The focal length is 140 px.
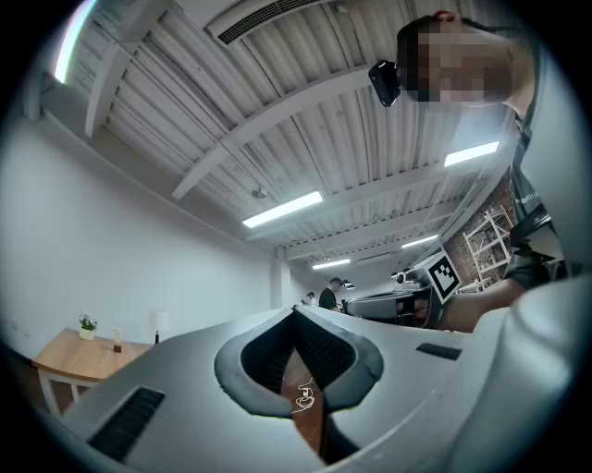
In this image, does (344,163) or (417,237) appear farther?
(417,237)

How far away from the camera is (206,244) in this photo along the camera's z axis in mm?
2190

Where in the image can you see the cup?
(117,340)

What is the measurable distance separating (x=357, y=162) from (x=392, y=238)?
3636 millimetres

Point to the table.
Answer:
(66, 357)

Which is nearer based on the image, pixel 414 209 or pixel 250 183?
pixel 250 183

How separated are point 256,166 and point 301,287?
166.85 inches

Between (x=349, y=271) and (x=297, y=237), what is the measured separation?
3023 mm

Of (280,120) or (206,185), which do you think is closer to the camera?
(280,120)

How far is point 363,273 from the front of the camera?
197.41 inches

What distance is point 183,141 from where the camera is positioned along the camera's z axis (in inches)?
49.31

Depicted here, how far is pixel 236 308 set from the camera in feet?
7.723

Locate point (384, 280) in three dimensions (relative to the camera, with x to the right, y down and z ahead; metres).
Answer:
(3.376, 1.789, 4.596)

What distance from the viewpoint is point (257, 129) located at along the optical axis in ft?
3.541

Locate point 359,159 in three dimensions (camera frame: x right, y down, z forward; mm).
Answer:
(895, -1044, 1708)

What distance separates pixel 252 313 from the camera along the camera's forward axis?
2664mm

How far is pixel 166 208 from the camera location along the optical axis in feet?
5.429

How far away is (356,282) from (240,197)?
5.033 metres

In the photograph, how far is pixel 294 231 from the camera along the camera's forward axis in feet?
11.166
